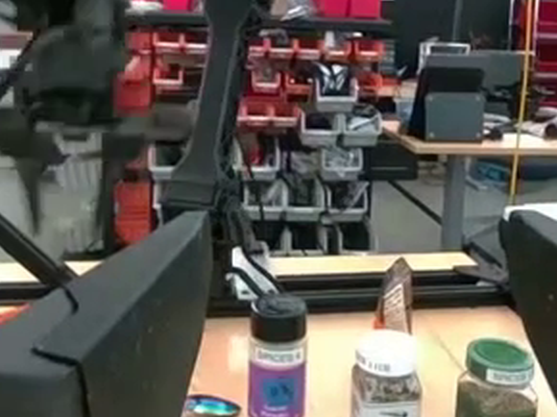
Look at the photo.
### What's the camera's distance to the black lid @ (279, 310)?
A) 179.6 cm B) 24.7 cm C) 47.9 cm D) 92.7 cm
C

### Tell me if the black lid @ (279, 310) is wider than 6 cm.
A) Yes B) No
B

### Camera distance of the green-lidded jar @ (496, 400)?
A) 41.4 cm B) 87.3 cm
A

